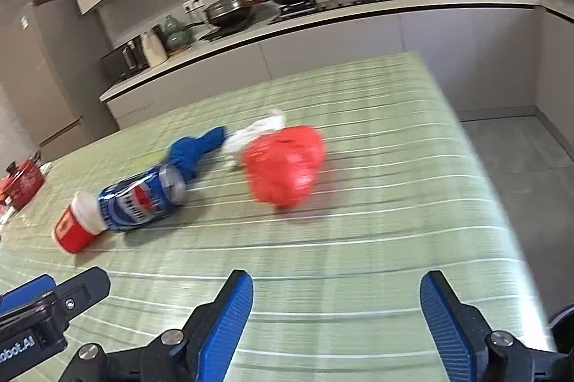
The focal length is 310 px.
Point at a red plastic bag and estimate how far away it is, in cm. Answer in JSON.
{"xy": [282, 163], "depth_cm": 28.1}
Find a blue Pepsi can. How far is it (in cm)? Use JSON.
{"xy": [154, 192], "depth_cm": 30.8}
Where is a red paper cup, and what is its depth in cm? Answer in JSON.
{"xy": [80, 224], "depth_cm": 30.7}
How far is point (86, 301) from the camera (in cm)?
11.8
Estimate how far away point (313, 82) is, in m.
0.533
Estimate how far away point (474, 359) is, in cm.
6.6
